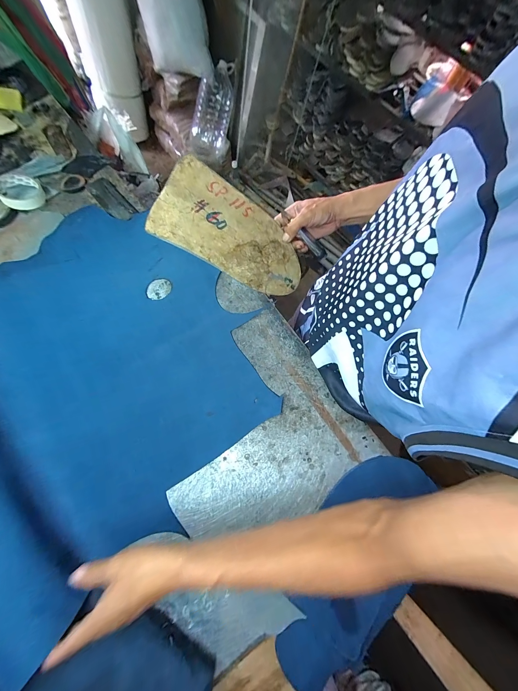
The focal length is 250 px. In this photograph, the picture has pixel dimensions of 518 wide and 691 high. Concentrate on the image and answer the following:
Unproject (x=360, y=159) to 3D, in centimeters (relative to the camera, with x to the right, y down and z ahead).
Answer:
(54.2, -99.1, 131.4)

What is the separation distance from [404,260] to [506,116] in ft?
0.334

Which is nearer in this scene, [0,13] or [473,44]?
[0,13]

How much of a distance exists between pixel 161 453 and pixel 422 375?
42.2cm

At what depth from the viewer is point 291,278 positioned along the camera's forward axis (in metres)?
0.487

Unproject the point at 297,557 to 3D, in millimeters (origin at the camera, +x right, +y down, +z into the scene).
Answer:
(40, 222, 258)

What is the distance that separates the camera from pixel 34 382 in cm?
45.8

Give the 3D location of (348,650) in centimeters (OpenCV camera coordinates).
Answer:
(13.2, 44.9, 36.2)

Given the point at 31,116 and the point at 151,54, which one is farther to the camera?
the point at 151,54

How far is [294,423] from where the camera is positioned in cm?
46.1

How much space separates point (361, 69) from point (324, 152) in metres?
0.366

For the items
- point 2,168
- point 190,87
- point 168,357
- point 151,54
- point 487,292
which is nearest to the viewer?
point 487,292

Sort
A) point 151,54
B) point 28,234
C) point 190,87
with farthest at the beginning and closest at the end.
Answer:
point 190,87 → point 151,54 → point 28,234

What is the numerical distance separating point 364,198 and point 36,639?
29.50 inches

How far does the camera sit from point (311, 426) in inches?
18.12

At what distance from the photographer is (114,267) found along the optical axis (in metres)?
0.524

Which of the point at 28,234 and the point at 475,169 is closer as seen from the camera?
the point at 475,169

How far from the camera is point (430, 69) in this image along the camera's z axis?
50.02 inches

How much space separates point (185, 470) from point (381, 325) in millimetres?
393

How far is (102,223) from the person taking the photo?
531 mm

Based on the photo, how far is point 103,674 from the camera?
0.969 feet

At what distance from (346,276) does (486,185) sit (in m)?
0.185

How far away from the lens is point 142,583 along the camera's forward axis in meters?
0.264
